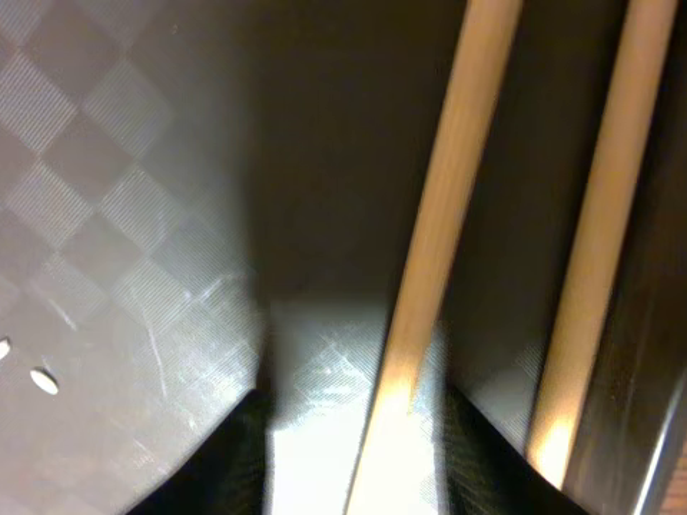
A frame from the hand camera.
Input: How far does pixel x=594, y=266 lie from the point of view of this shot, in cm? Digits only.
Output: 7.8
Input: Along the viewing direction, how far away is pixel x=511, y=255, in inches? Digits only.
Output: 3.2
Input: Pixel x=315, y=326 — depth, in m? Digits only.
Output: 0.091
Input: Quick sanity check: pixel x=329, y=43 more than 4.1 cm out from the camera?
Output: yes
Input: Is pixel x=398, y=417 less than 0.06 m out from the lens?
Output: no
